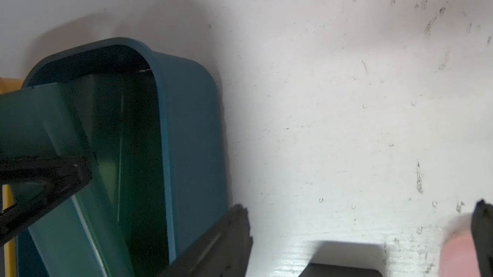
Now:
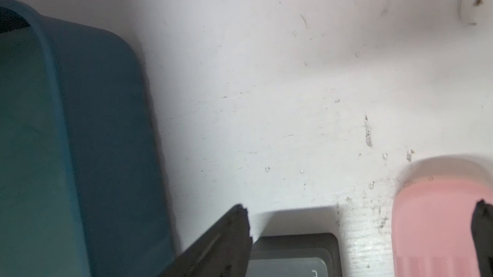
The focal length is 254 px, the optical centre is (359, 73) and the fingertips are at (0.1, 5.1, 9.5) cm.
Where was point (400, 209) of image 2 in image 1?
[446, 257]
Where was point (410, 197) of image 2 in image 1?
[458, 248]
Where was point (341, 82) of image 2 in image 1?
[396, 127]
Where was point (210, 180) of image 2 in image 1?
[268, 203]
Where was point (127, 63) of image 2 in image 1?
[208, 90]
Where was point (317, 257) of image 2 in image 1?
out of view
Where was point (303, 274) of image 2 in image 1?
out of view
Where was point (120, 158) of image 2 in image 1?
[200, 178]
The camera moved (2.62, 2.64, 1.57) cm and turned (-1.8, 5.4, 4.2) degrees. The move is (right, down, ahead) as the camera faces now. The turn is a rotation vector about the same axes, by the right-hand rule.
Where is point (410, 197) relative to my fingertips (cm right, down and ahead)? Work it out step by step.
Match in image 1: (458, 248)
Lens distortion: small
With the camera's turn undone = (458, 248) rotated by (1.8, -5.4, -4.2) degrees = (441, 225)
Parallax in x = 441 − 410 = 31 px
Pixels from centre = 441 − 359 = 82 px
Depth = (focal length × move right − pixels from centre × move ahead) / parallax = (254 × 2.62 − 82 × 1.57) / 31 = (665.48 − 128.74) / 31 = 536.74 / 31 = 17.3 cm
Right of the camera ≈ 3.5 cm
Down from the camera ≈ 7.9 cm
From the fingertips = (right, down, depth) − fingertips = (3.5, 7.9, 17.3) − (0.1, 5.1, 9.5) = (3.4, 2.8, 7.8) cm
Between the fingers? no
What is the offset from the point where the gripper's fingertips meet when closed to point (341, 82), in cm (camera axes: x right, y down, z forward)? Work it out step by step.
Match in image 1: (396, 127)
Lens distortion: small, but non-square pixels can throw off triangulation
Depth ≈ 18.9 cm
Right of the camera = (x − centre x) × depth / focal length = (341 − 359) × 18.9 / 254 = -1.3 cm
Down from the camera = (y − centre y) × depth / focal length = (82 − 73) × 18.9 / 254 = 0.7 cm
From the fingertips = (right, down, depth) − fingertips = (-1.3, 0.7, 18.9) − (0.1, 5.1, 9.5) = (-1.4, -4.4, 9.4) cm
Between the fingers? no
